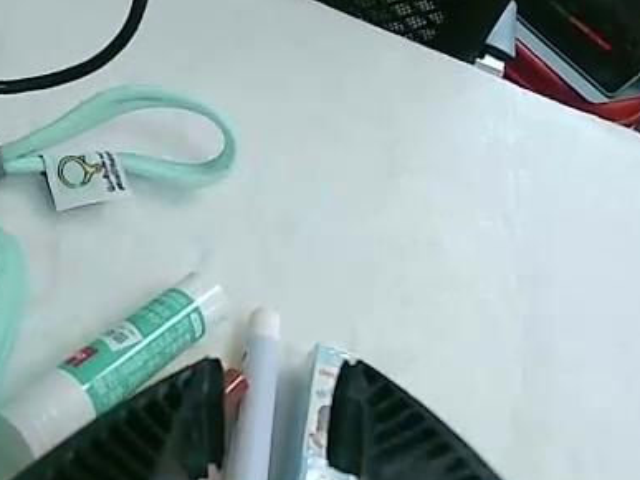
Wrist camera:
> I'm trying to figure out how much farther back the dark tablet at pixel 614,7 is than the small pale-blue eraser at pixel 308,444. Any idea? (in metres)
1.088 meters
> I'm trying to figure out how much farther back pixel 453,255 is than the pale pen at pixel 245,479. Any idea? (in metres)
0.123 meters
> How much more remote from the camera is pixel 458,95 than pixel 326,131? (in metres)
0.071 meters
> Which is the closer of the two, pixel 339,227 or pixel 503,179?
Pixel 339,227
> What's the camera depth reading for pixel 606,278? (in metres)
0.366 meters
